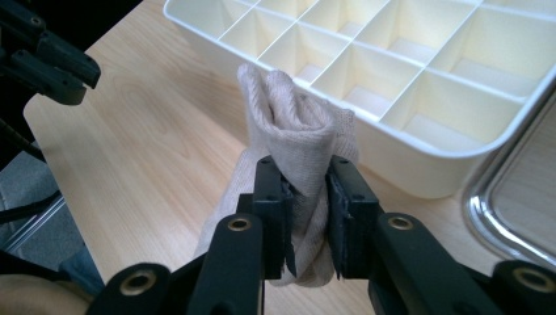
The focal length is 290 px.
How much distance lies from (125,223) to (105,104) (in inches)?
7.05

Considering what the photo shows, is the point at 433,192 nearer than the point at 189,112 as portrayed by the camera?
Yes

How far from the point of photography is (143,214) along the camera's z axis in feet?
0.853

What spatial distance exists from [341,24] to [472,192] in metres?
0.195

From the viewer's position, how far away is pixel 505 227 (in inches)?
6.76

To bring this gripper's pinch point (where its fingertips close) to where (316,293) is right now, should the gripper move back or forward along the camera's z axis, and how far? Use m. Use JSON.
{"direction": "forward", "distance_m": 0.074}

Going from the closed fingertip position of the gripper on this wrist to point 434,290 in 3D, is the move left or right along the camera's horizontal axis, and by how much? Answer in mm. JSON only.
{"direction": "right", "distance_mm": 18}

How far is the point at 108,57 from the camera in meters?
0.410

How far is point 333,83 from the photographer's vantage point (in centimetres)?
22.3

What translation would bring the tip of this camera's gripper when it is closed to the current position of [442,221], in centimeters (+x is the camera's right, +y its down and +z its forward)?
(9.9, 3.3, 7.2)

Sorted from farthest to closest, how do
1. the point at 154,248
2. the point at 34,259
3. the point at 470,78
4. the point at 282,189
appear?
the point at 34,259 > the point at 154,248 > the point at 470,78 > the point at 282,189

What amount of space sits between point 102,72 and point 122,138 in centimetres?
14.3

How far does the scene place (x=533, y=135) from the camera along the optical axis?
0.623ft

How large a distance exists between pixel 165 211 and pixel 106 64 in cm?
27.3

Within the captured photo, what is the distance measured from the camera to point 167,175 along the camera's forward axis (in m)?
0.273

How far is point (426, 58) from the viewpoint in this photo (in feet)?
0.787

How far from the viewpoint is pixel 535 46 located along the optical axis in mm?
185

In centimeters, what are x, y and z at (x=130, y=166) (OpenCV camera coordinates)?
(-15.2, 0.8, 29.5)

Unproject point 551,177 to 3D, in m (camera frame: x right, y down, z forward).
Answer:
(0.171, 0.012, 0.177)

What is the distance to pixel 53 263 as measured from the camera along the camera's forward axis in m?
1.148

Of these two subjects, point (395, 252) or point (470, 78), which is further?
point (470, 78)

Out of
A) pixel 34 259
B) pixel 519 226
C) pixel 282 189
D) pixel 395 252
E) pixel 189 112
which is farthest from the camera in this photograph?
pixel 34 259

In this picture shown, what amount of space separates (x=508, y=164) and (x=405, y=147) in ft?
0.337

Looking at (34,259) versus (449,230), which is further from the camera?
(34,259)

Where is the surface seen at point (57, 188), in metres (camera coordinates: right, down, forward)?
(-1.021, 0.139, 1.311)

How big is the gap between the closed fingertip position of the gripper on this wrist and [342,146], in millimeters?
22
